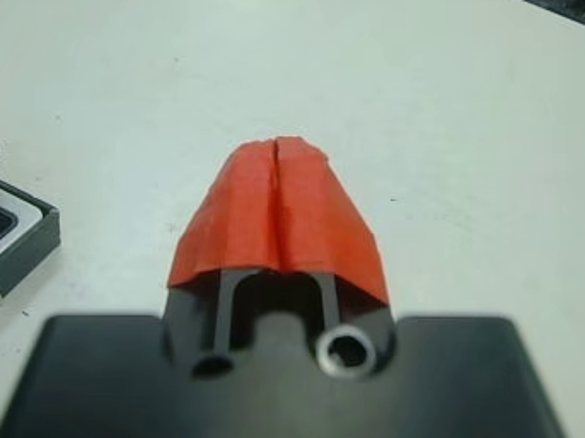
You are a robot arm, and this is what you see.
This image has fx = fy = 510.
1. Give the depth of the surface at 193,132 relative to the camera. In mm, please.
281 millimeters
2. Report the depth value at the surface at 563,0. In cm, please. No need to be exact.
288 centimeters
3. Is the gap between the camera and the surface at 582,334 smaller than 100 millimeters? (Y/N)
N
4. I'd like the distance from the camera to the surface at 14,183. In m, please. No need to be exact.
0.23 meters
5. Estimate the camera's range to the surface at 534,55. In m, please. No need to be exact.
0.47 meters
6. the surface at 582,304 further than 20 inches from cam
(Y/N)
N
